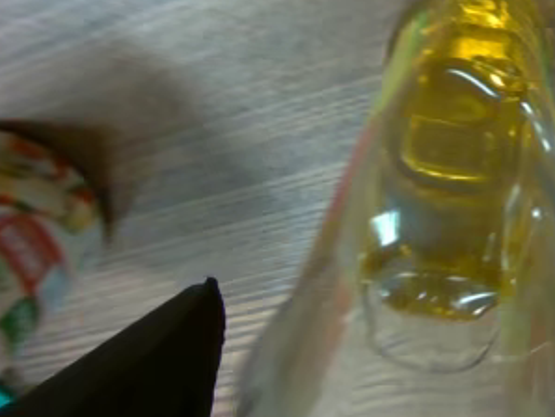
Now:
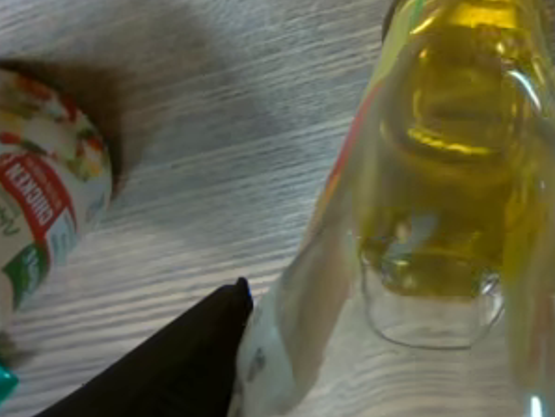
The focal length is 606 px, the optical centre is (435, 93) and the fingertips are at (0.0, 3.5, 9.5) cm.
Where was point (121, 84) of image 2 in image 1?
[109, 140]
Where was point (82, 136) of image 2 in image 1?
[72, 192]
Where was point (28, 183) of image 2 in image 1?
[19, 241]
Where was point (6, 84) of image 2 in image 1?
[1, 147]
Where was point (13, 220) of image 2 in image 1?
[4, 278]
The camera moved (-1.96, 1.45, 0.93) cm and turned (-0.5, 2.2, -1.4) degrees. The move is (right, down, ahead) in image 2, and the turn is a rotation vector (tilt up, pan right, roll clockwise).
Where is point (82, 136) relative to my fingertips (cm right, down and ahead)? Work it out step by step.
In image 1: (72, 192)
Lens distortion: small
With the camera's turn undone = (72, 192) rotated by (0.5, -2.2, 1.4) degrees = (38, 180)
Parallax in x = 38 - 82 = -44 px
Pixels from centre = 38 - 435 = -397 px
Depth = (focal length × move right - pixels from centre × move ahead) / parallax = (606 × (-1.96) - (-397) × 0.93) / (-44) = (-1187.76 - (-369.21)) / (-44) = -818.55 / (-44) = 18.6 cm
Right of the camera = (x - centre x) × depth / focal length = (82 - 435) × 18.6 / 606 = -10.8 cm
Down from the camera = (y - centre y) × depth / focal length = (136 - 93) × 18.6 / 606 = 1.3 cm
From the fingertips = (right, down, depth) - fingertips = (-10.8, 1.3, 18.6) - (0.0, 3.5, 9.5) = (-10.8, -2.2, 9.1) cm
Would closing now pinch that exact spot? no
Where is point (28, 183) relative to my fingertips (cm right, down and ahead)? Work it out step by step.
In image 1: (19, 241)
Lens distortion: small
With the camera's turn undone = (19, 241) rotated by (0.5, -2.2, 1.4) degrees = (-19, 229)
Parallax in x = -19 - 28 = -47 px
Pixels from centre = -19 - 435 = -454 px
Depth = (focal length × move right - pixels from centre × move ahead) / parallax = (606 × (-1.96) - (-454) × 0.93) / (-47) = (-1187.76 - (-422.22)) / (-47) = -765.54 / (-47) = 16.3 cm
Right of the camera ≈ -11.1 cm
Down from the camera ≈ 2.4 cm
From the fingertips = (right, down, depth) - fingertips = (-11.1, 2.4, 16.3) - (0.0, 3.5, 9.5) = (-11.1, -1.1, 6.8) cm
Would closing now pinch that exact spot? no
